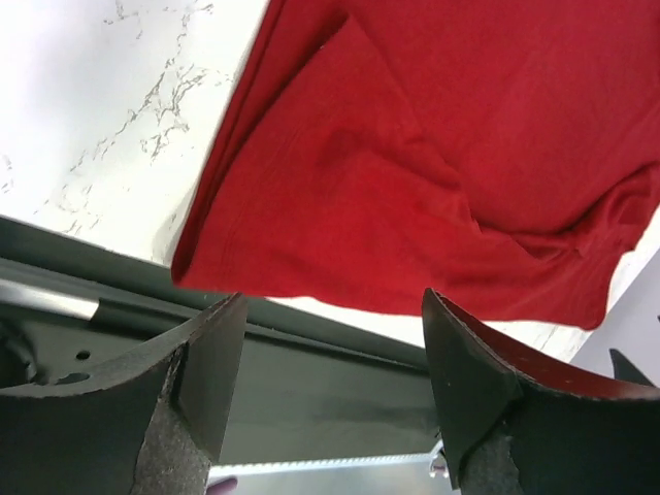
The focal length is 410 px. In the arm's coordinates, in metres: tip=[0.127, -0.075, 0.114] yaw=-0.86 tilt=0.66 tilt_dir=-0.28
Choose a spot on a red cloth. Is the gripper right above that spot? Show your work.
Red cloth: pixel (461, 149)
Spot straight below the gripper: (235, 206)
Gap right in the picture ~ 0.178 m
Gap up in the picture ~ 0.001 m
Picture right, in the arm's axes = (cos(yaw), sin(yaw)) = (cos(-0.86), sin(-0.86)) = (0.652, -0.758)
Picture up, in the arm's axes = (-sin(yaw), cos(yaw)) = (0.758, 0.652)
Move = gap right * picture right + gap up * picture up = 0.178 * (0.652, -0.758) + 0.001 * (0.758, 0.652) = (0.117, -0.134) m
New position = tip + move = (0.127, -0.075) + (0.117, -0.134) = (0.244, -0.209) m
Length of the move = sqrt(0.117**2 + (-0.134)**2) = 0.178 m
Lined up (within 0.02 m)? 0.178 >= 0.02, so no
